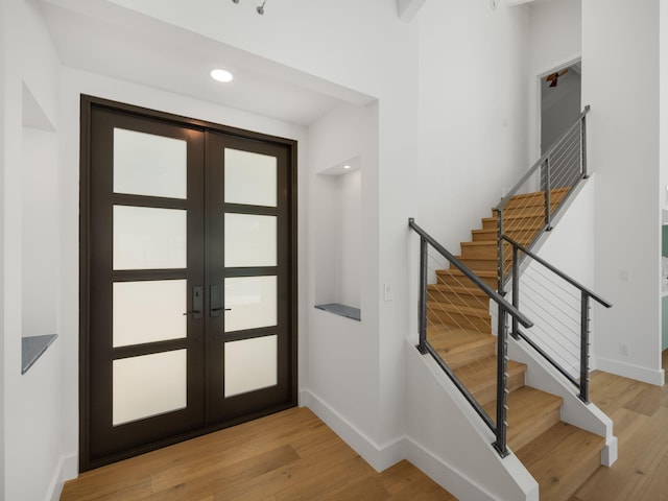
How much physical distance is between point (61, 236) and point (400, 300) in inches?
89.7

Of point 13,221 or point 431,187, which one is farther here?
point 431,187

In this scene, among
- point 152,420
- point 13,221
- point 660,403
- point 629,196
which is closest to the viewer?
point 13,221

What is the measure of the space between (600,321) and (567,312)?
3.03ft

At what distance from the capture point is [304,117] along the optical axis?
2883 mm

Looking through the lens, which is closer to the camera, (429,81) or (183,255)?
(183,255)

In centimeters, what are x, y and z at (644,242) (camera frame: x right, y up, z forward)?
(348, 9, 361)

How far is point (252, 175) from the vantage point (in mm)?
2863

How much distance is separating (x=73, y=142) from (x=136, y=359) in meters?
1.54

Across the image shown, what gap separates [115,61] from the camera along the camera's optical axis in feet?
6.64

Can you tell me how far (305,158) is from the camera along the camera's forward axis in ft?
10.1

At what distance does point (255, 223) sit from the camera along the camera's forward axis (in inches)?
114

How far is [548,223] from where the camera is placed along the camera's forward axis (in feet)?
11.0

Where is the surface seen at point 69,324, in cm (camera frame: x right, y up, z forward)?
(-171, -48, 208)

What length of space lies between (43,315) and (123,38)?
66.7 inches

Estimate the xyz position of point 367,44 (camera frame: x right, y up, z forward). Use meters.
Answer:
(0.23, 1.37, 2.14)

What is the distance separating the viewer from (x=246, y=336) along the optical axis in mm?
2809

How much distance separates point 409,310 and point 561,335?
2.08m

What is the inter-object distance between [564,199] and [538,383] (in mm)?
2260

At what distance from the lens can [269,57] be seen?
176 centimetres

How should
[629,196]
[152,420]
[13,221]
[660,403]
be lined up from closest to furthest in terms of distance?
[13,221] → [152,420] → [660,403] → [629,196]

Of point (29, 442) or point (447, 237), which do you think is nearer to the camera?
point (29, 442)

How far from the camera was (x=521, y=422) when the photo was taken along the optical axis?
2.19m
